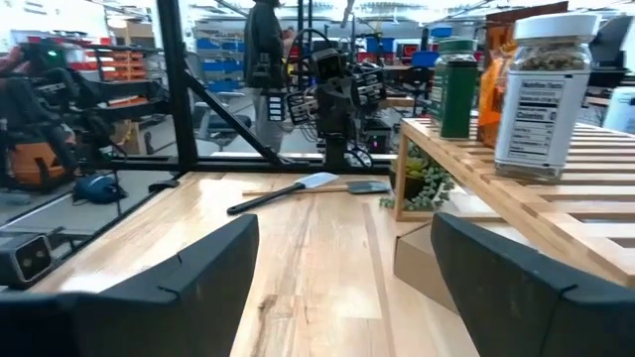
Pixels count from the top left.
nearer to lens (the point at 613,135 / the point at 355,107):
the point at 613,135
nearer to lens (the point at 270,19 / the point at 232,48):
the point at 270,19
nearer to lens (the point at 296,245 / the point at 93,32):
the point at 296,245
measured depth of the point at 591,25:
18.8 cm
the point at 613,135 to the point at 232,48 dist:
442.4 cm
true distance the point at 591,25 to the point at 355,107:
45.3 cm
